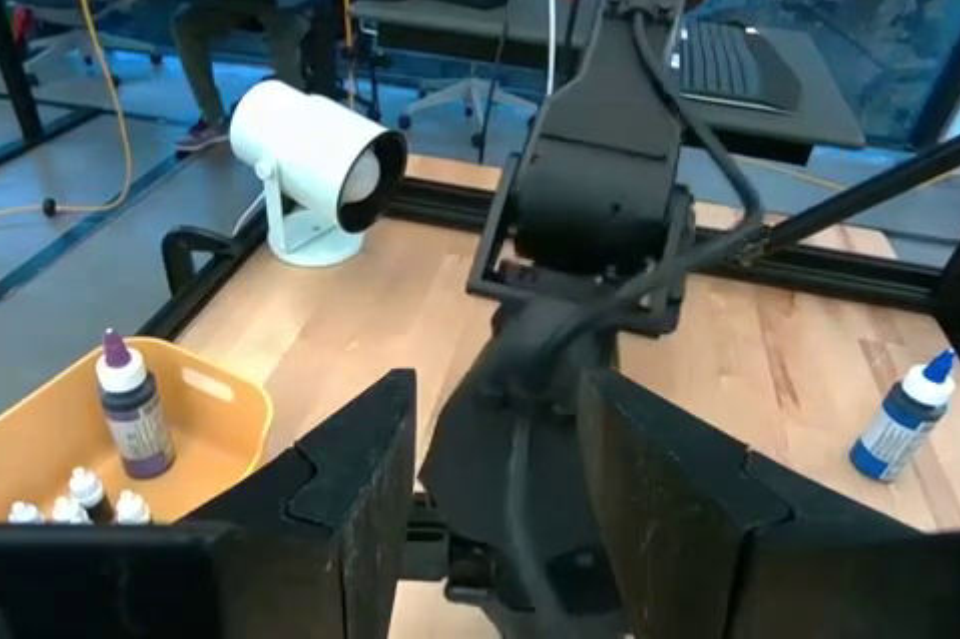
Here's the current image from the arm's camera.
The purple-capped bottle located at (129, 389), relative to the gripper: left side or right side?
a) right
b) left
b

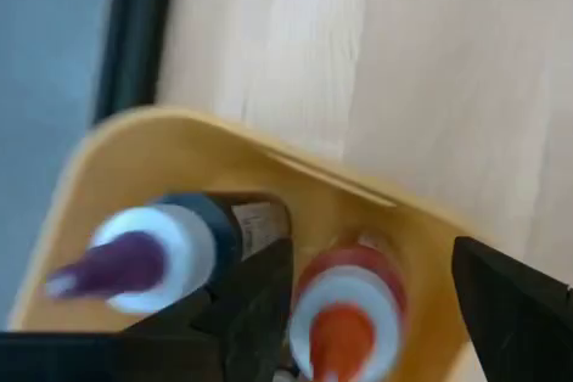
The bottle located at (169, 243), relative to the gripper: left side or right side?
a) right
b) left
b

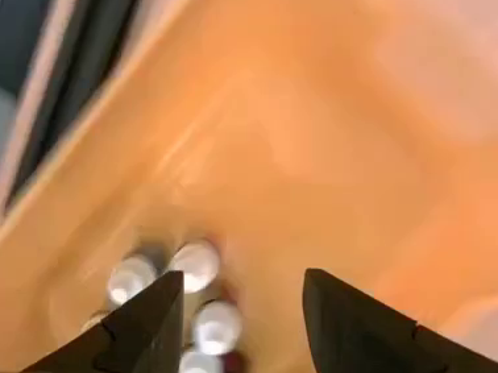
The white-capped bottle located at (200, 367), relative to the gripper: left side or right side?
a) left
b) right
a

